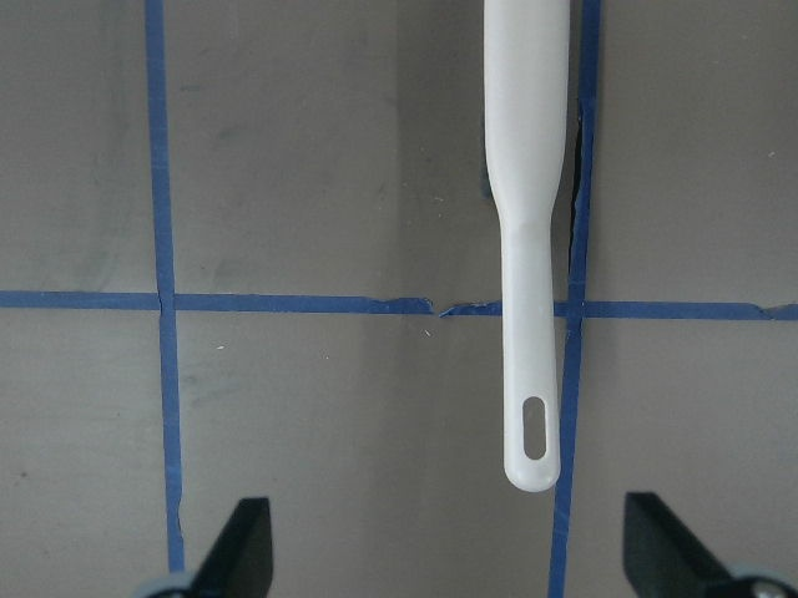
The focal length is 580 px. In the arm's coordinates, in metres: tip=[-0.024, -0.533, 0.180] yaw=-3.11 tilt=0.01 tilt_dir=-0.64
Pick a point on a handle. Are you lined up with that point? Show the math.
Handle: pixel (528, 305)
Going straight down, the gripper lands at: (425, 371)
Offset right in the image ≈ 0.045 m
Offset up in the image ≈ 0.046 m
Image right, in the arm's axes = (cos(yaw), sin(yaw)) = (cos(-3.11), sin(-3.11)) = (-1.000, -0.032)
Image up, in the arm's axes = (-sin(yaw), cos(yaw)) = (0.032, -1.000)
Move = offset right × image right + offset up × image up = 0.045 × (-1.000, -0.032) + 0.046 × (0.032, -1.000) = (-0.044, -0.047) m
New position = tip + move = (-0.024, -0.533) + (-0.044, -0.047) = (-0.068, -0.580) m
Length of the move = √((-0.044)² + (-0.047)²) = 0.064 m
Lined up (within 0.02 m)? 0.064 ≥ 0.02, so no
